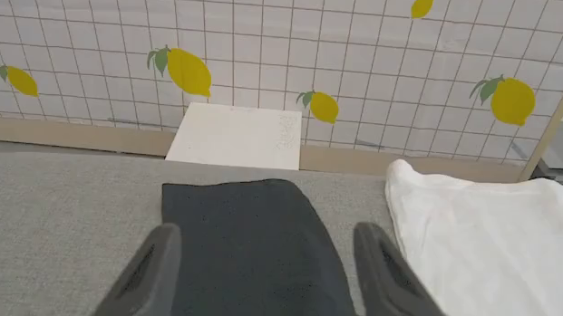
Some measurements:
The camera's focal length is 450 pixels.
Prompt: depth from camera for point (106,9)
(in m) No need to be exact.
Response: 0.79

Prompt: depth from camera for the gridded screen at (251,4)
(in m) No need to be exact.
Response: 0.78

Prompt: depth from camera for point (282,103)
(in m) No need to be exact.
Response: 0.88

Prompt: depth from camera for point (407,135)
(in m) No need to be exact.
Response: 0.91

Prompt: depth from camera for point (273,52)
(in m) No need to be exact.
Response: 0.83

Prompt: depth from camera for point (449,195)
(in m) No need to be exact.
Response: 0.37

